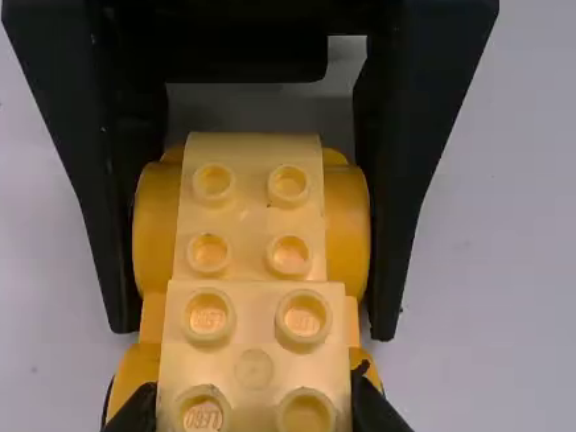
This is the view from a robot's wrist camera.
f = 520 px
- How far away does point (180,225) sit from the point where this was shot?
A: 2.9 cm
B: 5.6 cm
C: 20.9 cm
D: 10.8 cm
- D
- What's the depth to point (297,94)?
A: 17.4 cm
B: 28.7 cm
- A
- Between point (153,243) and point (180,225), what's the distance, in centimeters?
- 1.1 cm
